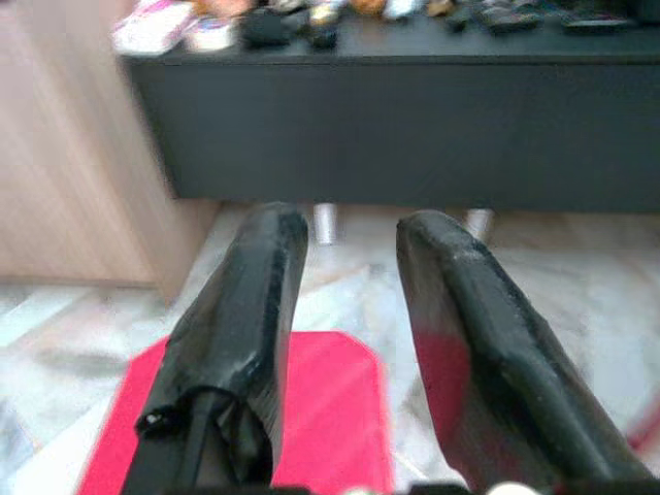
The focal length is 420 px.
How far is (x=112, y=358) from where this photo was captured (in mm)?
940

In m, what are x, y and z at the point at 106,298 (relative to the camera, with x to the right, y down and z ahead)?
(-0.574, 0.142, 1.072)

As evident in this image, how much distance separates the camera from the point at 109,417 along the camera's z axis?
0.388m

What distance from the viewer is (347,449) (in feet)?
1.149

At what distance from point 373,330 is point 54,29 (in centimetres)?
81.9

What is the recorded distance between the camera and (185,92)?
824mm

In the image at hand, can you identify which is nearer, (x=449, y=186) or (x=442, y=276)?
(x=442, y=276)

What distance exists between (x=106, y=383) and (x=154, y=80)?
25.15 inches

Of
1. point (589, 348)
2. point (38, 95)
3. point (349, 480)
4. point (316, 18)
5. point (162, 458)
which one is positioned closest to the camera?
point (162, 458)

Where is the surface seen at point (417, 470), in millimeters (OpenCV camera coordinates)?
(155, 407, 745)

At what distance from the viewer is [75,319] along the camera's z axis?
1027 millimetres

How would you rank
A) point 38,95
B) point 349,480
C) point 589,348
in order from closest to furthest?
point 349,480, point 38,95, point 589,348

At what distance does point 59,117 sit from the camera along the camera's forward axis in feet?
2.290

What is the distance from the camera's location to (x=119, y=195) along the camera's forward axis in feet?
2.708

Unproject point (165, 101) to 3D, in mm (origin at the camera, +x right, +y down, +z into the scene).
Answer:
(-331, -285, 839)

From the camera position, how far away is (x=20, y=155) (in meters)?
0.766

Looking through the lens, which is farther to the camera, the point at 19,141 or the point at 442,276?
the point at 19,141

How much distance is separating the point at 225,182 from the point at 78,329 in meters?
0.506

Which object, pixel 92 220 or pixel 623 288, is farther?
pixel 623 288

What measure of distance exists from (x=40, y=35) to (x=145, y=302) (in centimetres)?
62.8

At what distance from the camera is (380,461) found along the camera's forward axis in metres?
0.346

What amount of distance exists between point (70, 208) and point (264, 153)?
0.409 meters

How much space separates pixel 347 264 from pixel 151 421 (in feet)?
3.459
